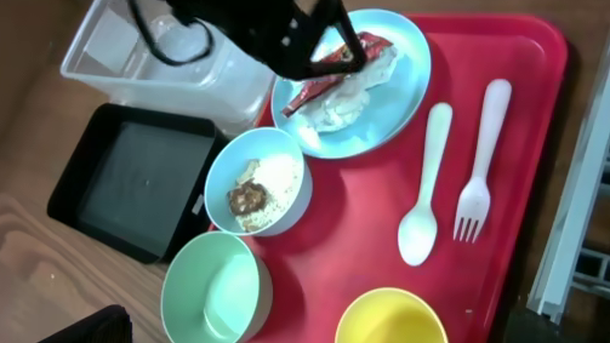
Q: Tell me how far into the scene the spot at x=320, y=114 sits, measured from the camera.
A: 41.4 cm
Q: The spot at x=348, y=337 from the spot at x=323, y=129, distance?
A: 21.4 cm
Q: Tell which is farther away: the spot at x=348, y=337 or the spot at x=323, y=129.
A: the spot at x=323, y=129
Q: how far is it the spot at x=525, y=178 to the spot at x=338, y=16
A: 19.8 cm
